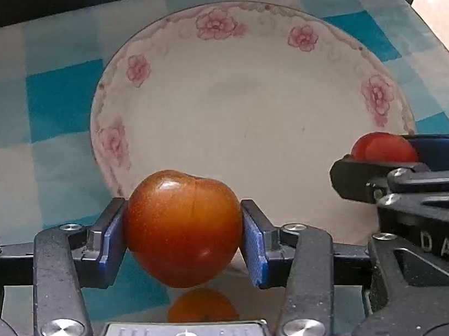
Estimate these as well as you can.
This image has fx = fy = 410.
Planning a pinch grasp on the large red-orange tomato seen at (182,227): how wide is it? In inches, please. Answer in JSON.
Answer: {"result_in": 1.5}
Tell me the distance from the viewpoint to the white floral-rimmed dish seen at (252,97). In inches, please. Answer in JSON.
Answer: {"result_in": 10.0}
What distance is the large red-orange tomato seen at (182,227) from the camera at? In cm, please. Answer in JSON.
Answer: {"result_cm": 12.3}
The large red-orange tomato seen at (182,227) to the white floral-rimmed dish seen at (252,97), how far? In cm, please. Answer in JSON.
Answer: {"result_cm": 14.6}
